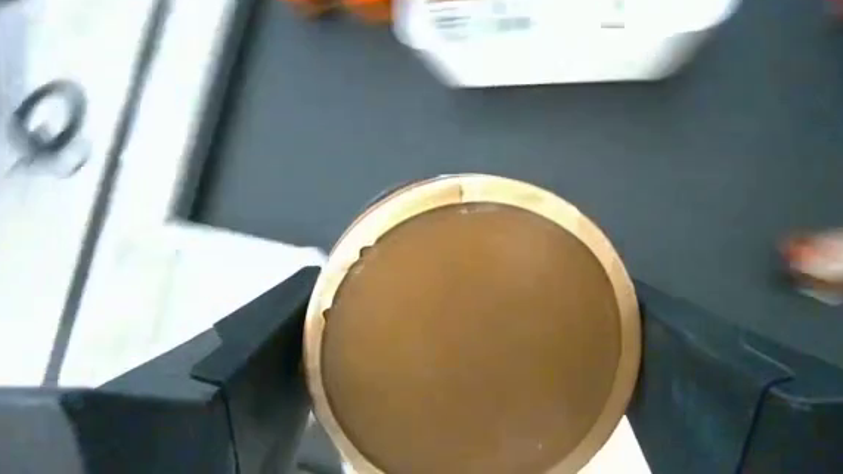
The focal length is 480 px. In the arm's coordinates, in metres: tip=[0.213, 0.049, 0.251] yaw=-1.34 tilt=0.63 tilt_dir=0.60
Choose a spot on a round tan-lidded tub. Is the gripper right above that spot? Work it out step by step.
Round tan-lidded tub: at (471, 324)
Going straight down, the gripper lands at: (460, 296)
Offset right in the image ≈ 0.007 m
Offset up in the image ≈ -0.006 m
Image right, in the arm's axes = (cos(yaw), sin(yaw)) = (cos(-1.34), sin(-1.34)) = (0.229, -0.973)
Image up, in the arm's axes = (-sin(yaw), cos(yaw)) = (0.973, 0.229)
Move = offset right · image right + offset up · image up = 0.007 · (0.229, -0.973) + (-0.006) · (0.973, 0.229) = (-0.004, -0.008) m
Goal = tip + move = (0.213, 0.049) + (-0.004, -0.008) = (0.209, 0.041) m
Distance to move = √((-0.004)² + (-0.008)²) = 0.009 m
Lined up (within 0.02 m)? 0.009 < 0.02, so yes
